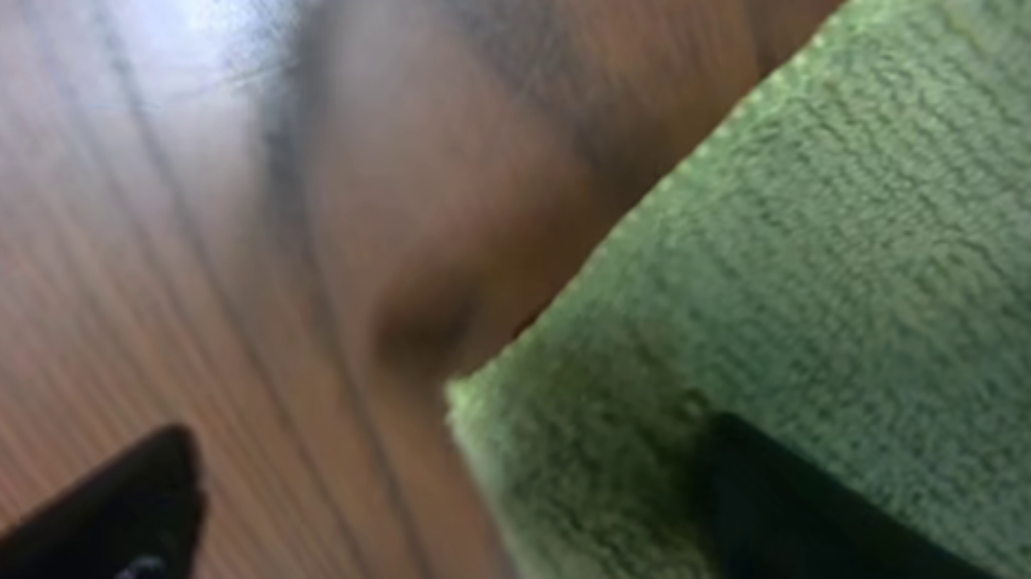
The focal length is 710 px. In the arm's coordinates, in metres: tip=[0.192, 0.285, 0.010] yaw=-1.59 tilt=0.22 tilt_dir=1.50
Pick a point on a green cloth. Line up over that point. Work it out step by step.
Green cloth: at (863, 284)
Where the gripper would land: (464, 377)
Offset right in the picture ≈ 0.053 m
Offset up in the picture ≈ 0.026 m
Picture right, in the arm's axes = (cos(yaw), sin(yaw)) = (cos(-1.59), sin(-1.59)) = (-0.019, -1.000)
Picture up, in the arm's axes = (-sin(yaw), cos(yaw)) = (1.000, -0.019)
Move = offset right × picture right + offset up × picture up = 0.053 × (-0.019, -1.000) + 0.026 × (1.000, -0.019) = (0.025, -0.053) m
Target = tip + move = (0.192, 0.285) + (0.025, -0.053) = (0.217, 0.232) m
Distance to move = √(0.025² + (-0.053)²) = 0.059 m
Lined up already (within 0.02 m)? 0.059 ≥ 0.02, so no
